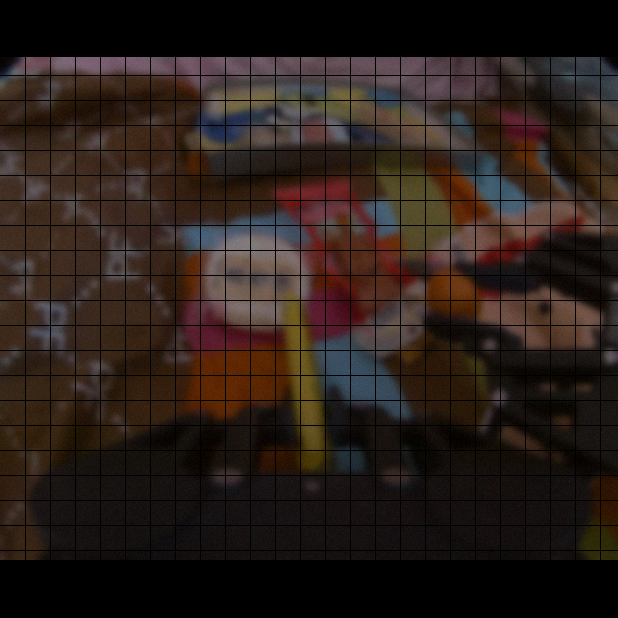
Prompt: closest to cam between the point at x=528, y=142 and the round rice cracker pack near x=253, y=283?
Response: round rice cracker pack near x=253, y=283

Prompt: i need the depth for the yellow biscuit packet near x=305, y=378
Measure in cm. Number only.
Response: 12.5

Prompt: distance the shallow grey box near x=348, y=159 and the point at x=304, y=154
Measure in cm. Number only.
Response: 4.8

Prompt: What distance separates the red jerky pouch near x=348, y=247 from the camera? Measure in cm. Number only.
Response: 22.2

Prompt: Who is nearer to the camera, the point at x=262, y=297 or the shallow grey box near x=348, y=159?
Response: point at x=262, y=297

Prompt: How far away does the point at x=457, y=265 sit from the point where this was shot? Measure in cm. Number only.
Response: 15.9

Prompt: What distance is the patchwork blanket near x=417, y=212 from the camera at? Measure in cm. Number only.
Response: 26.3

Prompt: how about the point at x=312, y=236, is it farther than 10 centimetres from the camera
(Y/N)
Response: Y

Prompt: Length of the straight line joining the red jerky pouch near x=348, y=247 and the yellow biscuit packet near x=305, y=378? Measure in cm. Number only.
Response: 13.2

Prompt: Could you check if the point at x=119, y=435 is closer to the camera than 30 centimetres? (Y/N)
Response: Y

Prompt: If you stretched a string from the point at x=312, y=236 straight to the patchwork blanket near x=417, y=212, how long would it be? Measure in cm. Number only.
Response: 12.5

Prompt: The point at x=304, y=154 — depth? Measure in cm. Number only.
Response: 24.2

